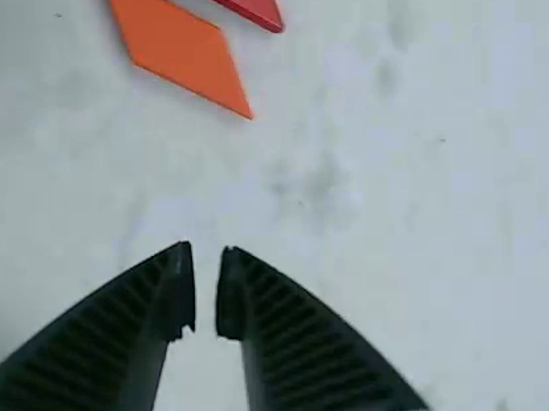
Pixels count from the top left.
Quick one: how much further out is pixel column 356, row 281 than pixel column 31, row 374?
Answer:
Approximately 6.2 inches.
